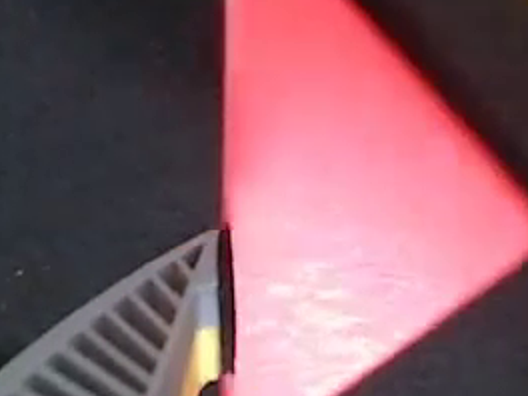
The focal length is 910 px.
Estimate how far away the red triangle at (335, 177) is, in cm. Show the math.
Real size: about 4.3 cm
Edge pixels: (223, 176), (515, 179)
Size in the image = sqrt((515 - 223)^2 + (179 - 176)^2) = 292 px
Depth = focal length * real size / size in the image = 910 * 4.3 / 292 = 13.4 cm
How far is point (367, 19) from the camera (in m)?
0.130
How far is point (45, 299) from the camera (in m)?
0.154
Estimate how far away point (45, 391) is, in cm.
9.5
